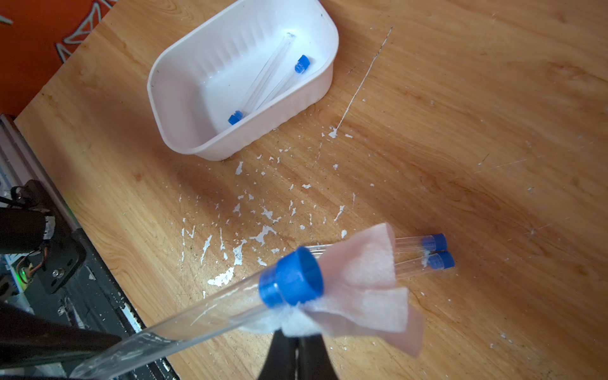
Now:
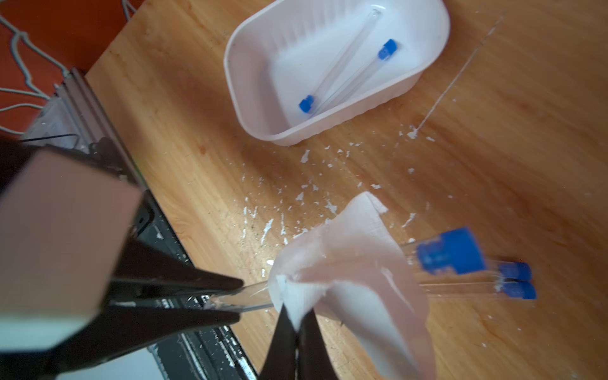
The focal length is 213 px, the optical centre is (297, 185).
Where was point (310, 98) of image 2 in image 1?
[238, 113]
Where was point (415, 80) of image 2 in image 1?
[326, 86]
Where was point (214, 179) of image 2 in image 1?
[150, 205]
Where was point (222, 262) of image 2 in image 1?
[160, 292]
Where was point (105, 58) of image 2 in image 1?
[36, 101]
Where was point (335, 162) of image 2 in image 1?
[268, 169]
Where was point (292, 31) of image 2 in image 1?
[216, 57]
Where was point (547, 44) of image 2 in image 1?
[428, 48]
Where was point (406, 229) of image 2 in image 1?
[338, 222]
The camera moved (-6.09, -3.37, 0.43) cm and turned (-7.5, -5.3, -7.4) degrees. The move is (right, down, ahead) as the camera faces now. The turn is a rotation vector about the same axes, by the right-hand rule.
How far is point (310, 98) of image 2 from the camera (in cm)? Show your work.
Match in image 1: (238, 113)
Lens distortion: small
Without the rotation = (238, 113) rotated by (7.5, 5.3, 7.4) degrees = (268, 76)
Disparity in x = 268 - 310 = -42 px
Pixels from centre = 268 - 297 = -29 px
Depth = (focal length × move right - pixels from centre × move ahead) / disparity = (213 × (-6.09) - (-29) × 0.43) / (-42) = (-1297.17 - (-12.47)) / (-42) = -1284.7 / (-42) = 30.6 cm
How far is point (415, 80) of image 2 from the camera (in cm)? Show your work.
Match in image 1: (326, 86)
Lens distortion: small, but non-square pixels can throw off triangulation
Depth ≈ 25.2 cm
